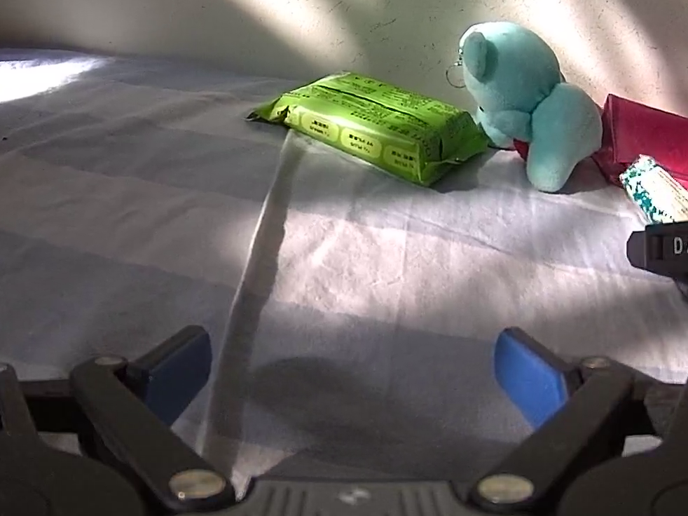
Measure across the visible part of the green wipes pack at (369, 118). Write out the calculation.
Real size ≈ 11.5 cm
Endpoints: (294, 89), (469, 158)
Apparent size = √((469 - 294)² + (158 - 89)²) = 188 px
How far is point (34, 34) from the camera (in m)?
0.410
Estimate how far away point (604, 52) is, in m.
0.355
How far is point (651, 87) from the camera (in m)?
0.363
